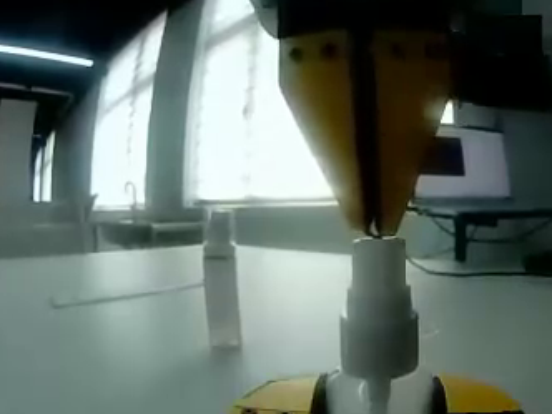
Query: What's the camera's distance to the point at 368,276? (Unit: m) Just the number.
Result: 0.088
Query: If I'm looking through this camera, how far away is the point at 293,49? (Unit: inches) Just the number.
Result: 3.5
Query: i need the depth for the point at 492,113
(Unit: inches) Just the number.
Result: 36.6
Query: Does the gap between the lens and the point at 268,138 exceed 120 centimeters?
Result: yes
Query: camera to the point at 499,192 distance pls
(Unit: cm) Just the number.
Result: 88.6
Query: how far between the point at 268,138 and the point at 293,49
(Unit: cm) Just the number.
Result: 173.8
